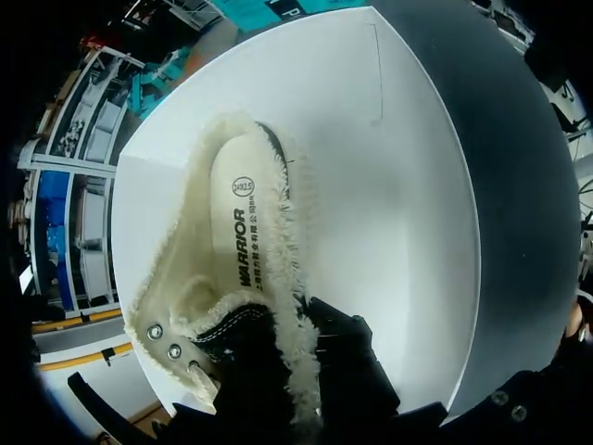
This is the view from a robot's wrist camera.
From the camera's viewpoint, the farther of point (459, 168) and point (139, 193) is point (139, 193).
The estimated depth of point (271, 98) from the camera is 5 inches.
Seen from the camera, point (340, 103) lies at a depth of 6 inches.
